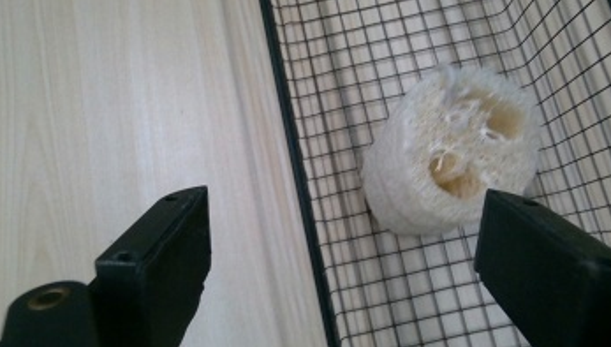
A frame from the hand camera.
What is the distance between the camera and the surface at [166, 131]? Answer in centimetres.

The surface at [166, 131] sits about 24.5 cm away.

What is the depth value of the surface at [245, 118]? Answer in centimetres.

Roughly 24.3 cm.

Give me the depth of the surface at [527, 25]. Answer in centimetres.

That's 24.1 cm.

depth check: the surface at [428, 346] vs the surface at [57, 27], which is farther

Farther: the surface at [57, 27]

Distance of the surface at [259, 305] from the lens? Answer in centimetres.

It's about 22.1 cm away.

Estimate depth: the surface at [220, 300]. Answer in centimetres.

Its depth is about 22.3 cm.

